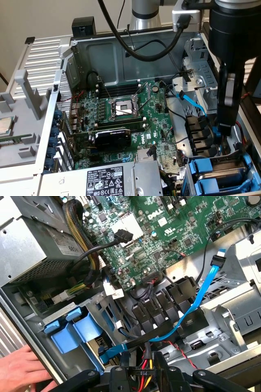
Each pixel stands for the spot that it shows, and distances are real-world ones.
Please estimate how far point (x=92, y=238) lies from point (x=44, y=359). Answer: 21.4 centimetres.
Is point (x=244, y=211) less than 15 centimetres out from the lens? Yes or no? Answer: No.
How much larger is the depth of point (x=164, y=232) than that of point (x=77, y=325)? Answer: 10.6 centimetres.
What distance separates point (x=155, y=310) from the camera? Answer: 23.8 centimetres.
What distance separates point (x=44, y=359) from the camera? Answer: 17.7 centimetres.
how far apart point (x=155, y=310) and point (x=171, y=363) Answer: 7.7 centimetres.
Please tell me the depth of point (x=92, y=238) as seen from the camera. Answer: 29.6 centimetres.
